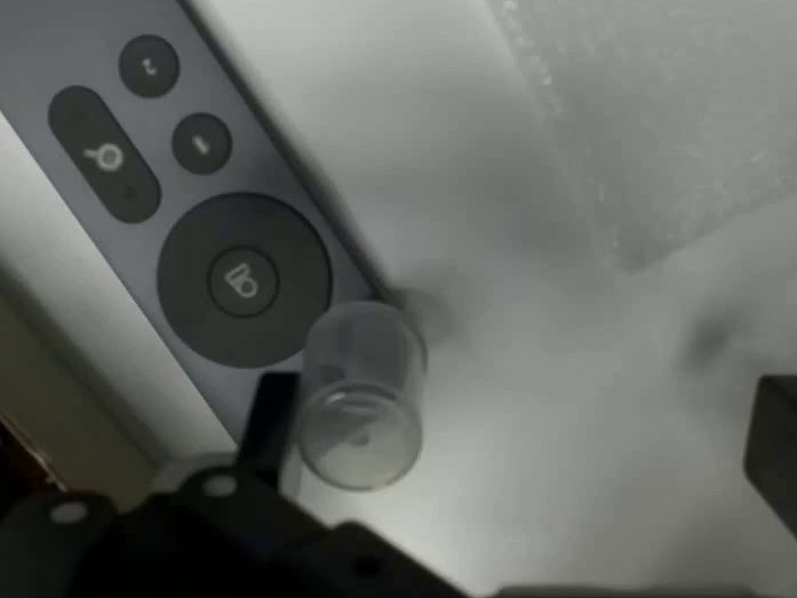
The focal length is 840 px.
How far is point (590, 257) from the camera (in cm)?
18.7
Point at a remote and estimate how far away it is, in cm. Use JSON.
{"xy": [116, 144], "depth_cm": 18.1}
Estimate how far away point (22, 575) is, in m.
0.096
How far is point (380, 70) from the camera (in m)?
0.182
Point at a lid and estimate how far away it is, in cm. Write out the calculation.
Pixel: (358, 406)
Opposite edges: (298, 395), (418, 397)
Size in the image = sqrt((418 - 298)**2 + (397 - 395)**2) = 120 px
Real size ~ 2.1 cm
Distance = focal length * real size / size in the image = 840 * 2.1 / 120 = 14.7 cm
